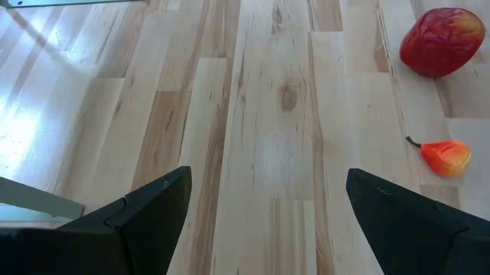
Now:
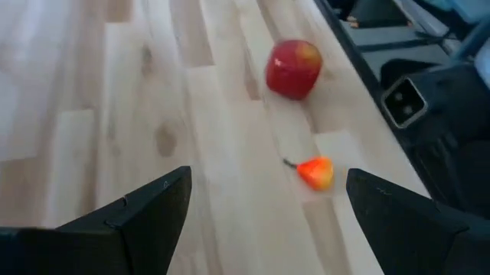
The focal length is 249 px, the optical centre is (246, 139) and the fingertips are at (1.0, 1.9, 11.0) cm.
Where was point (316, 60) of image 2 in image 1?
[477, 34]
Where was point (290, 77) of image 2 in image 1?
[436, 50]
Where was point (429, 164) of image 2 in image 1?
out of view
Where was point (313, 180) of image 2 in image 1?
[439, 164]
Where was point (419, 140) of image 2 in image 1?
out of view
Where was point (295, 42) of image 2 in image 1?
[454, 10]
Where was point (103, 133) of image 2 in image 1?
[234, 79]
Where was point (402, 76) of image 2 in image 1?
out of view
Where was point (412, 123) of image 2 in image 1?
out of view
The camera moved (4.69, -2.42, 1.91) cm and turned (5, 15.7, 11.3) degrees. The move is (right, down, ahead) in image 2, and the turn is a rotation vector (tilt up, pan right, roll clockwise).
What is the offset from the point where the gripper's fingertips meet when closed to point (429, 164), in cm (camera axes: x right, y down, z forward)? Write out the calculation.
Same point in image 1: out of view, so can't triangulate
Depth ≈ 25.9 cm
Right of the camera ≈ 19.3 cm
Down from the camera ≈ 2.6 cm
Offset = (right, down, depth) - fingertips = (19.3, 2.6, 25.9) - (1.0, 1.9, 11.0) = (18.3, 0.7, 14.9) cm
If I closed now, would that point be between the fingertips? no
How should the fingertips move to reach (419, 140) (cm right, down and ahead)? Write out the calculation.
Same point in image 1: out of view, so can't triangulate
Depth ≈ 26.5 cm
Right of the camera ≈ 18.6 cm
Down from the camera ≈ 0.0 cm
Offset = (right, down, depth) - fingertips = (18.6, 0.0, 26.5) - (1.0, 1.9, 11.0) = (17.6, -1.9, 15.5) cm
If I closed now, would that point be between the fingertips? no
